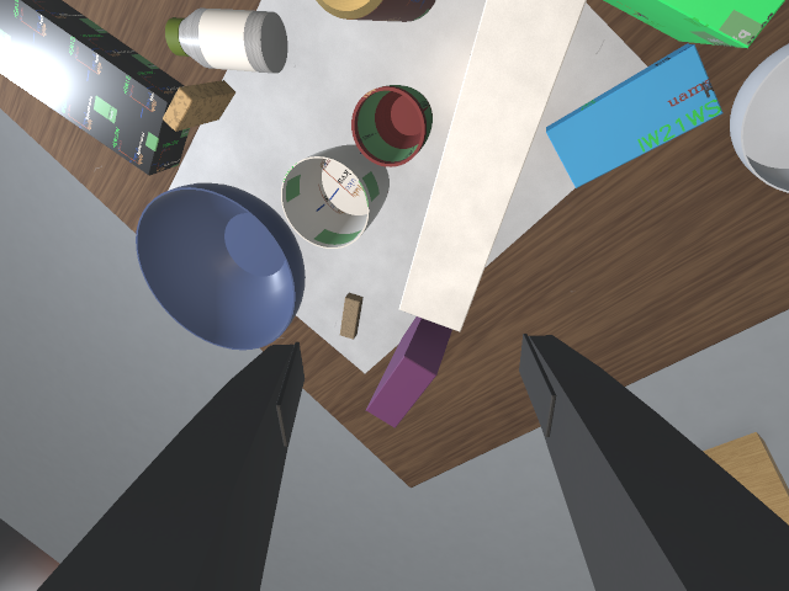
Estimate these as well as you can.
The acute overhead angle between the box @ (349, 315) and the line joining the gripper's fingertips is 78 degrees.
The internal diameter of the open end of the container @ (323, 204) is 8 cm.
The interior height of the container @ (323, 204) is 7 cm.
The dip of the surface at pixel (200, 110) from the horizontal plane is 90 degrees.
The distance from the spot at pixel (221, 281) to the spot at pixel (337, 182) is 19 cm.
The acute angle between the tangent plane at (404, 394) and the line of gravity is 90 degrees.
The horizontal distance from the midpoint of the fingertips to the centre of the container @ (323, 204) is 15 cm.
